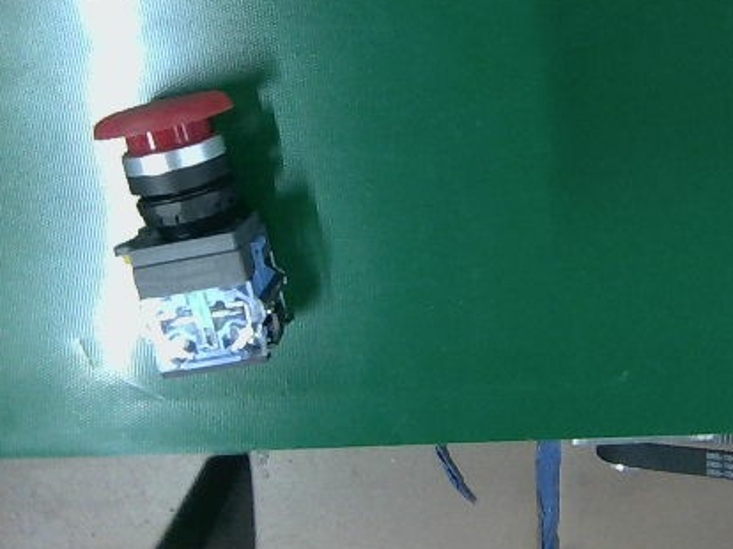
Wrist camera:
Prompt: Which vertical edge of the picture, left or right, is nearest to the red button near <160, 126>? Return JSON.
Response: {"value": "left"}

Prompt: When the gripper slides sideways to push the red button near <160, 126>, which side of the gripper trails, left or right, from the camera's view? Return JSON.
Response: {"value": "right"}

